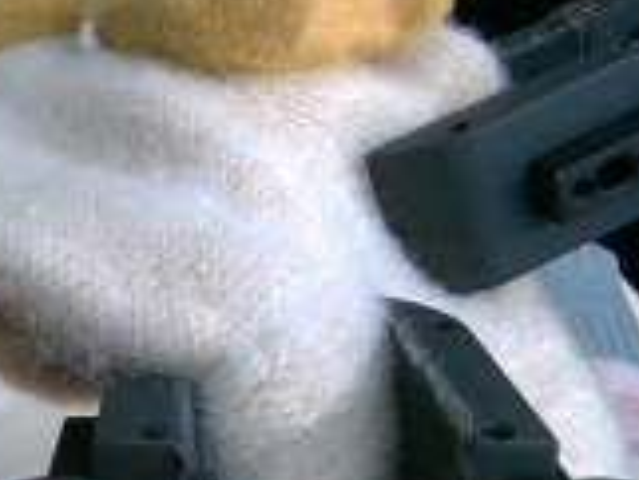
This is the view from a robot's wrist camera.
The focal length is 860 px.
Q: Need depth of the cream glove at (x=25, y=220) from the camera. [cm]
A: 8.3 cm.
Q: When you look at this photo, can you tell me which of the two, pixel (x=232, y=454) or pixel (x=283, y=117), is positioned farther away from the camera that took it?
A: Pixel (x=283, y=117).
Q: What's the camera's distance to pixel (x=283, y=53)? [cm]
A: 12.4 cm.
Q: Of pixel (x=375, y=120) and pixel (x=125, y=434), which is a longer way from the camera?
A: Pixel (x=375, y=120).
